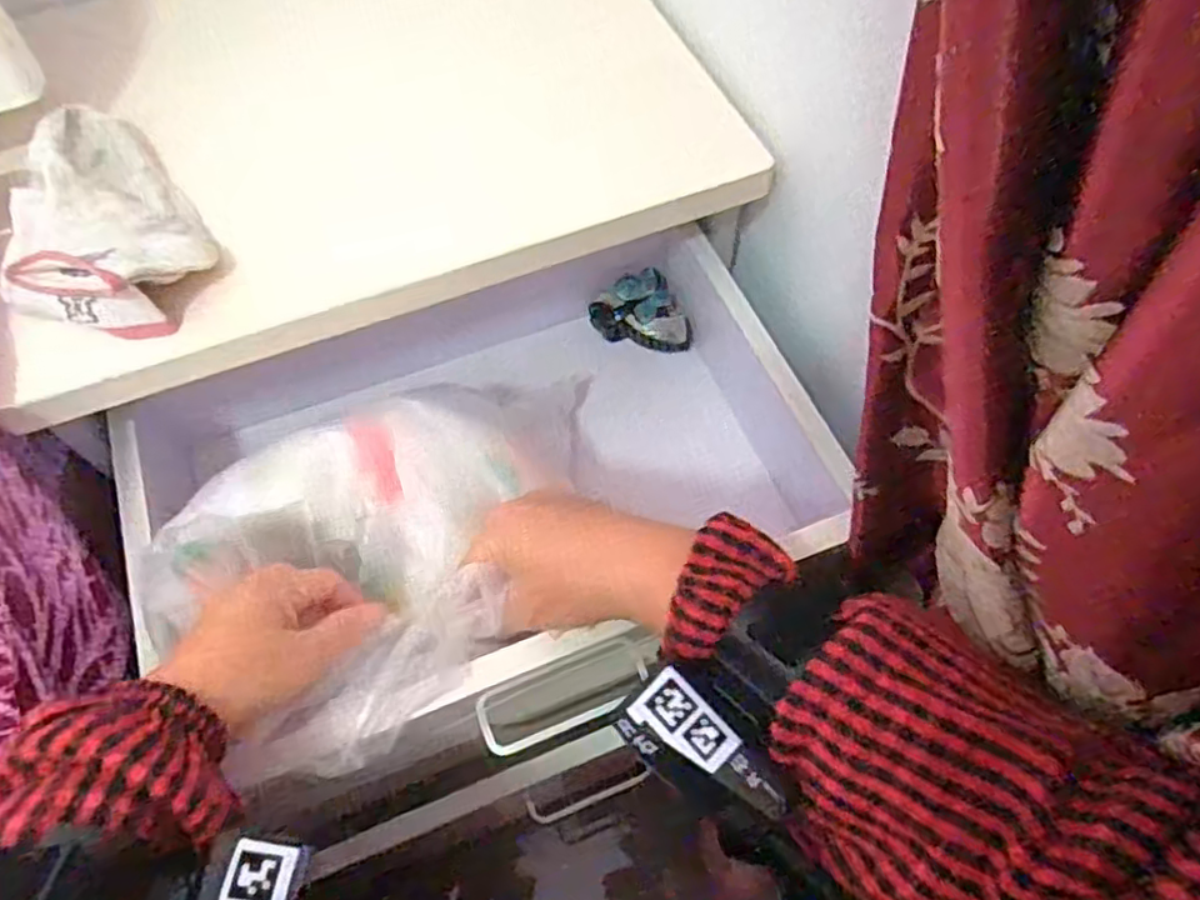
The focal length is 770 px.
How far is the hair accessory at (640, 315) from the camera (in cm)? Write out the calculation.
Edges: (588, 318), (688, 318)
True size ≈ 7.7 cm
Size in the image = 688 - 588 = 100 px
Distance = focal length × true size / size in the image = 770 × 7.7 / 100 = 59.3 cm
